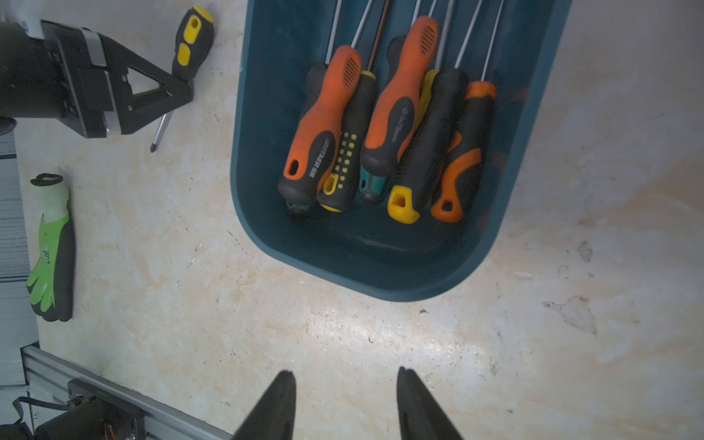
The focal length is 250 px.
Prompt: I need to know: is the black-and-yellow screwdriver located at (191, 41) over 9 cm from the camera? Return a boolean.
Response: true

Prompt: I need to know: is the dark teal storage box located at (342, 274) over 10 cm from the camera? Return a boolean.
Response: true

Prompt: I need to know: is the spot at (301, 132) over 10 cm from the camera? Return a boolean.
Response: true

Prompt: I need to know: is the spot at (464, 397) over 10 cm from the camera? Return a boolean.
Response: true

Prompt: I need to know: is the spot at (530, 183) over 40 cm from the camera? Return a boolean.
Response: false

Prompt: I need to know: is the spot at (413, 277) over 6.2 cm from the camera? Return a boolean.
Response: true

